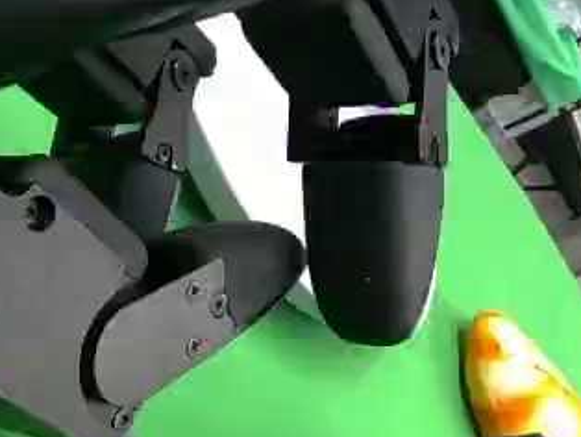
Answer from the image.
1. Which is nearer to the camera, would you say: the spot at (572,37) or the plate @ (247,117)?
the plate @ (247,117)
2. I need to know if the spot at (198,173) is closer than 10 centimetres to the camera. Yes or no?
no
3. Tell me by how much the spot at (568,241) is farther from the camera than the spot at (533,30). (in cm)
36.3 centimetres
4. The spot at (478,84) is how far from the camera? (in cm)
105.5 centimetres
